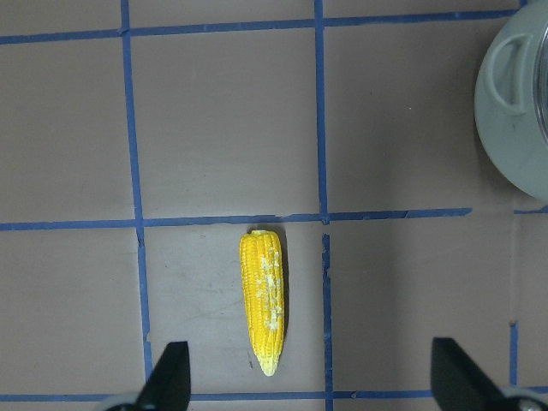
Operator: Moving the pot handle only sideways to close the gap with the corn, does it go left or right?
Robot: left
Operator: To blur out the pot handle for privacy, which half of the image can stay sharp, right or left?
Robot: left
